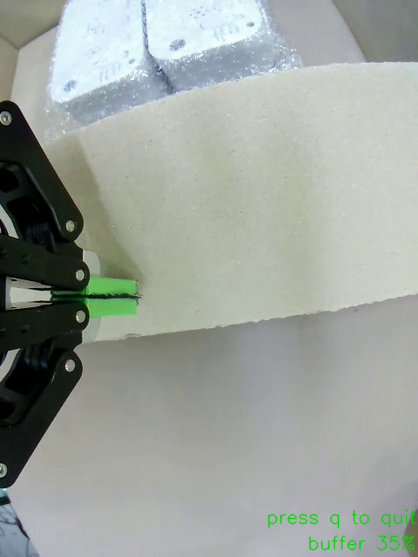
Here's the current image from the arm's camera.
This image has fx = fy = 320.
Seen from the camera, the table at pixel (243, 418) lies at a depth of 20 cm.
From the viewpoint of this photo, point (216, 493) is 20 cm away.
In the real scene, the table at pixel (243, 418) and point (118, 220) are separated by 15 cm, point to point.
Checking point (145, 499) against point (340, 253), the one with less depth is point (340, 253).
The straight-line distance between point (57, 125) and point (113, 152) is 16 cm.
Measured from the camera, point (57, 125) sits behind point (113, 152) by 11 cm.
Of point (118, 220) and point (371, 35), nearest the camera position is point (118, 220).
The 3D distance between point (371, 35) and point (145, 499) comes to 43 cm.
